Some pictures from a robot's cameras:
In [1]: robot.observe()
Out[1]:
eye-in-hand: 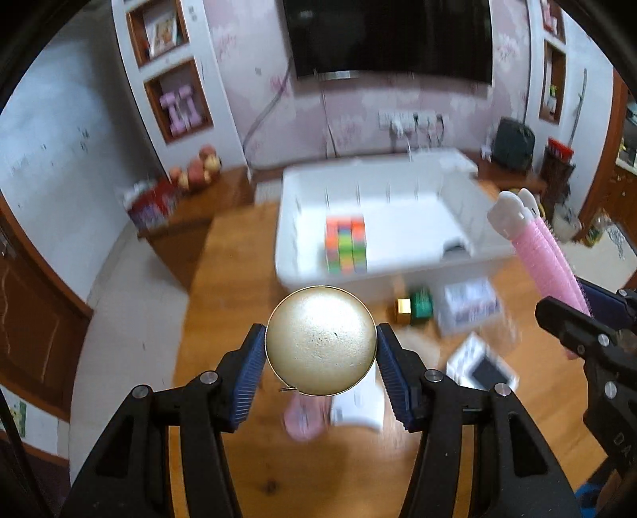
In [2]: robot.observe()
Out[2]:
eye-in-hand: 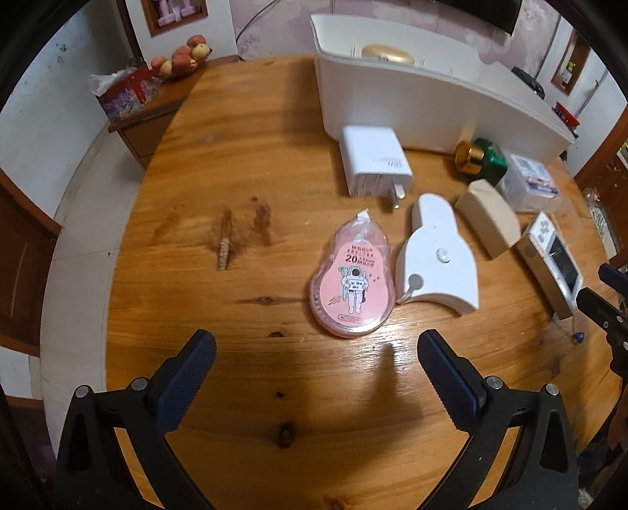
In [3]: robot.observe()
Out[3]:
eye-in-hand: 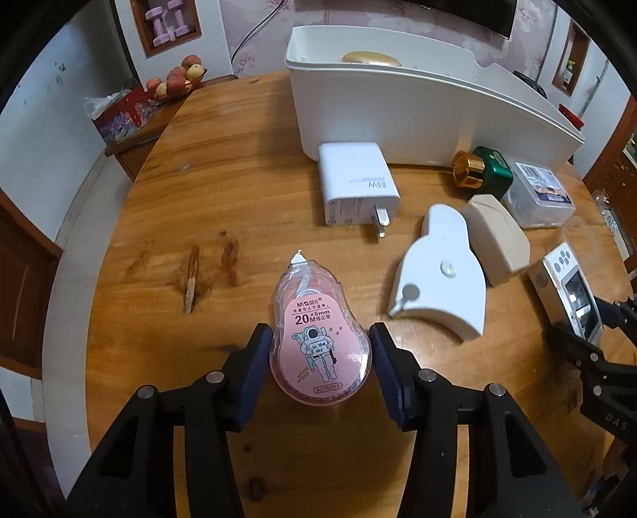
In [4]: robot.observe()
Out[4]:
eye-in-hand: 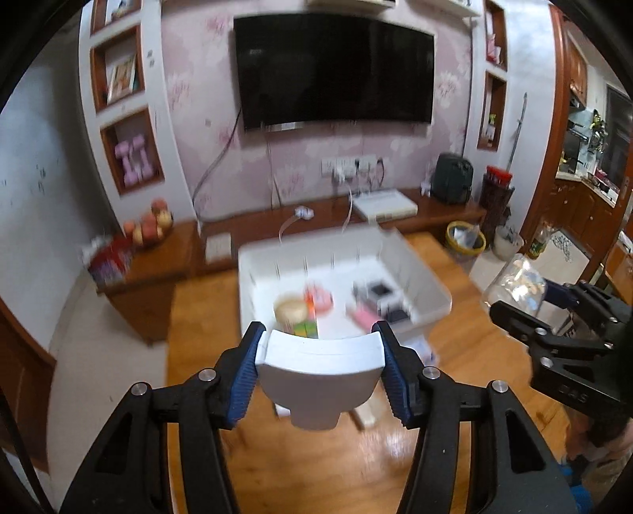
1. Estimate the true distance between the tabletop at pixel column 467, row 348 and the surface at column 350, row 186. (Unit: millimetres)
1191 millimeters
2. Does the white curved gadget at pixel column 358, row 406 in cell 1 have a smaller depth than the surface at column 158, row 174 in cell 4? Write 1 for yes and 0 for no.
1
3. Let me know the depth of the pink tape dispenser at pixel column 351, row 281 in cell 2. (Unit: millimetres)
127 millimeters
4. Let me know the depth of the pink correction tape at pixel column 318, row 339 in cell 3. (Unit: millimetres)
100 millimeters
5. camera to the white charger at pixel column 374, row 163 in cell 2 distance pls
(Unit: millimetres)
149 millimeters
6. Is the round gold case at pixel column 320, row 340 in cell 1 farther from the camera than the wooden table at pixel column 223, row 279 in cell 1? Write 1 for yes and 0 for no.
0
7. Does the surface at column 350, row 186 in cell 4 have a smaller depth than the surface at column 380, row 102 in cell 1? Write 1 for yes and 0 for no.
0
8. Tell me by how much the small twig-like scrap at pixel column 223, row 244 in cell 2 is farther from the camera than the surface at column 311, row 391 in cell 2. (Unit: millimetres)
34 millimeters
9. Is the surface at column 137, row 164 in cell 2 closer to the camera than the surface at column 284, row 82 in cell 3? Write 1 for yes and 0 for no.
0
